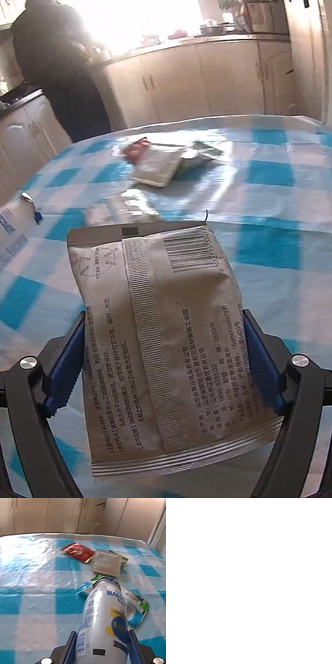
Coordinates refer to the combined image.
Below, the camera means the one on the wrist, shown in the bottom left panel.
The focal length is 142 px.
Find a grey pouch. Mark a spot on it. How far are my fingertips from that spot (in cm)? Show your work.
Where the fingertips would meet: at (102, 635), depth ≈ 13.1 cm
Grey pouch: at (107, 563), depth ≈ 30.6 cm
Ahead = object depth - fingertip depth = 30.6 - 13.1 = 17.5 cm
Right of the fingertips ≈ 1.0 cm
Down from the fingertips ≈ -11.4 cm
Straight-line distance = √(ahead² + right² + down²) = √(17.5² + 1.0² + (-11.4)²) = 20.9 cm
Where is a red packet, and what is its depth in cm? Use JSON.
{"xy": [79, 553], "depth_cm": 32.5}
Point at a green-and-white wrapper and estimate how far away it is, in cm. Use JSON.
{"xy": [134, 607], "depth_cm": 23.9}
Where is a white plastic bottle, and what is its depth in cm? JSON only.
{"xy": [102, 623], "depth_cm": 10.4}
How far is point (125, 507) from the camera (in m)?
0.891
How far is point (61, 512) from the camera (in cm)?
140.0
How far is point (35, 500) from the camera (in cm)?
116.5
